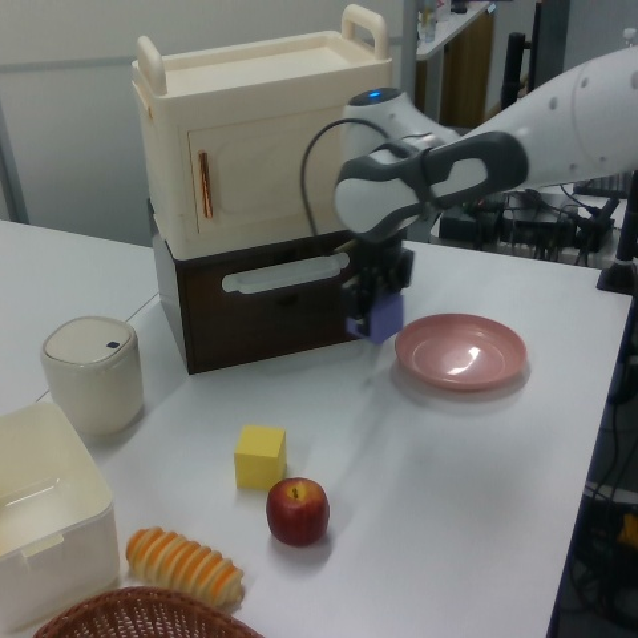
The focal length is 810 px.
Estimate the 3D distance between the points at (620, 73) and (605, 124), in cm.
4.3
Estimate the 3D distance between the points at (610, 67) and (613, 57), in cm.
1.4
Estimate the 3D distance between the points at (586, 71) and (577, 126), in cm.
5.2
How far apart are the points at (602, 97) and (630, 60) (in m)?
0.036
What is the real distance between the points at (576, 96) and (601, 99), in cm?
2.8
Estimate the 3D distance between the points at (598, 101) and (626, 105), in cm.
2.6
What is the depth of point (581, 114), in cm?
72.8
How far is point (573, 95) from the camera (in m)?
0.737
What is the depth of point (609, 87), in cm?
70.5
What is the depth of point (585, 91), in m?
0.726
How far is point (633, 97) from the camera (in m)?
0.686
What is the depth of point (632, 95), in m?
0.687
